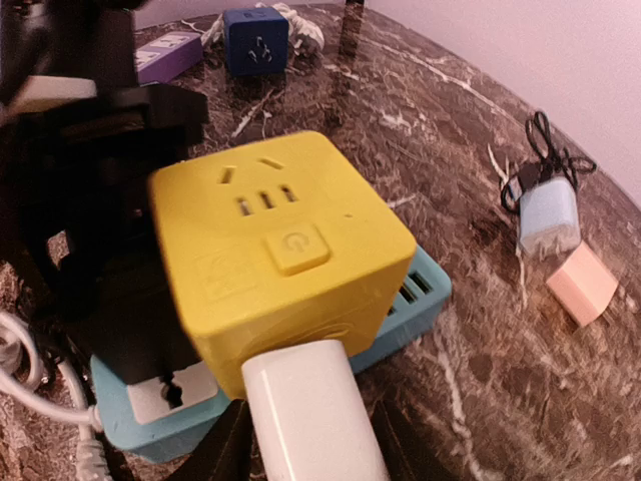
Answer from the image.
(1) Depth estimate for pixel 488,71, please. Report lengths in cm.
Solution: ~43.9 cm
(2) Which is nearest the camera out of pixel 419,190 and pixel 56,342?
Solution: pixel 56,342
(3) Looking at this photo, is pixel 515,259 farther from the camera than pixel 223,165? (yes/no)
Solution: yes
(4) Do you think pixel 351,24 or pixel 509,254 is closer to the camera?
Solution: pixel 509,254
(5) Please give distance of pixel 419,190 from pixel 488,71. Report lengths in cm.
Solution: ~36.2 cm
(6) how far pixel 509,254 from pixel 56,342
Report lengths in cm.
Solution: ~27.9 cm
